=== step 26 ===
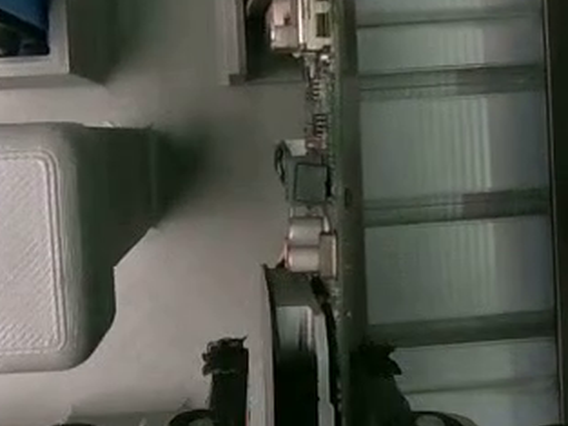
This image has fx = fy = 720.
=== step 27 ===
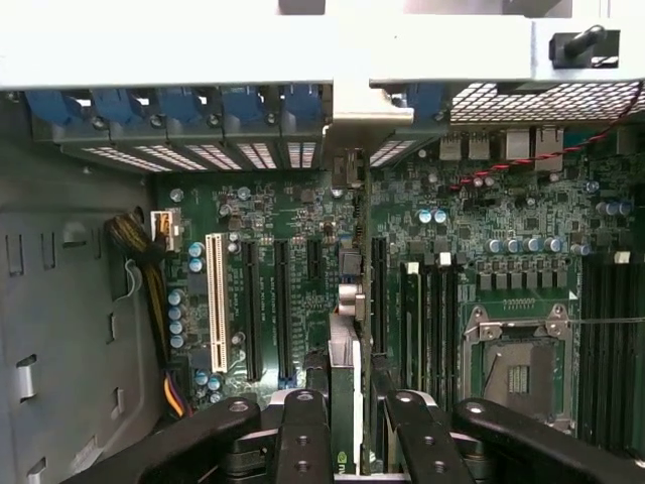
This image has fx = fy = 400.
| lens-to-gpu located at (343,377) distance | 13.1 cm |
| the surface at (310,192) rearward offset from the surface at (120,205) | 4.2 cm |
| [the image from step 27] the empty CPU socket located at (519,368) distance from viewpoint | 26.7 cm |
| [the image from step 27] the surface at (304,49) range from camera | 10.0 cm |
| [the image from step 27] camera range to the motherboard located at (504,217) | 25.9 cm |
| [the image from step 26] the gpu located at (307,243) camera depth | 15.2 cm |
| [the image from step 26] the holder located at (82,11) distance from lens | 18.4 cm |
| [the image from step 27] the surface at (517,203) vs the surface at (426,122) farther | the surface at (517,203) |
